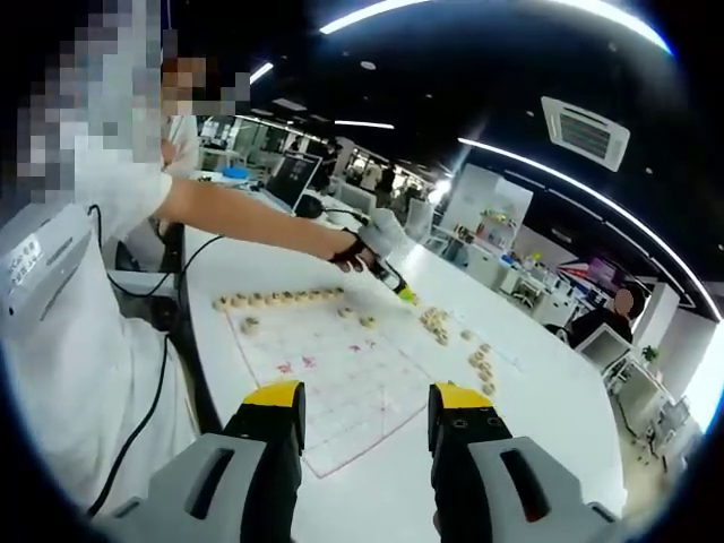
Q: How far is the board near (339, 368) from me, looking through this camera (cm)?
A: Looks like 31.3 centimetres.
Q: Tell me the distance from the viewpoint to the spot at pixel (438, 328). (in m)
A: Close to 0.506 metres.
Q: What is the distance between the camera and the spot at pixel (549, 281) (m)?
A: About 4.061 metres from the camera.
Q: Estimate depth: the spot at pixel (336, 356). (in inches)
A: Looks like 13.0 inches.
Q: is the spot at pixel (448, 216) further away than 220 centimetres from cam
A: Yes.
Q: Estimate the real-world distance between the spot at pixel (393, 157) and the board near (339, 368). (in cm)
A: Estimated: 526.9 centimetres.
